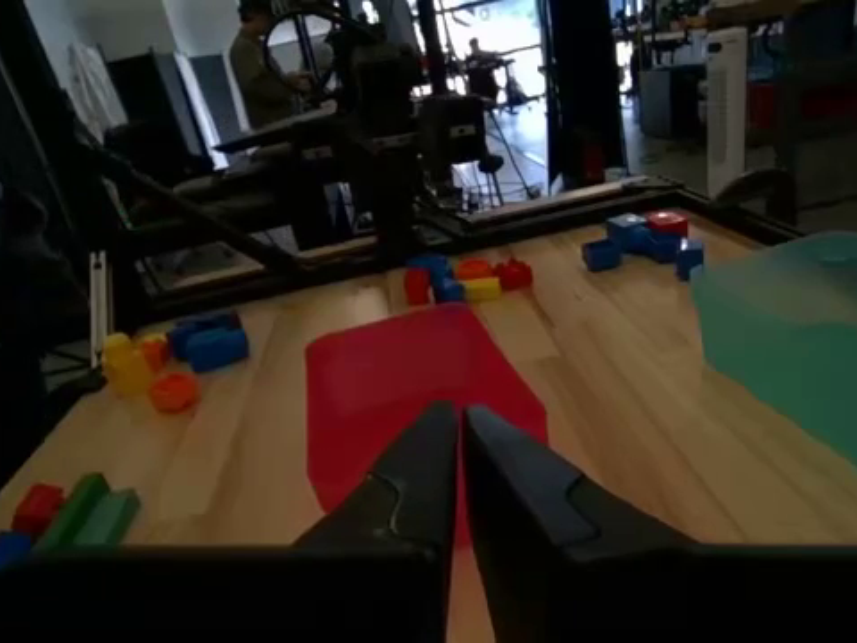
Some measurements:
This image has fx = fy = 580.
fingertips to the green bar seen at (90, 490), forward component along the tool axis only? -> About 0.236 meters
Please report the distance between the fingertips and the red block seen at (38, 508). -> About 0.386 meters
alignment move for the green bar seen at (90, 490)? -> Left by 0.231 meters and down by 0.190 meters
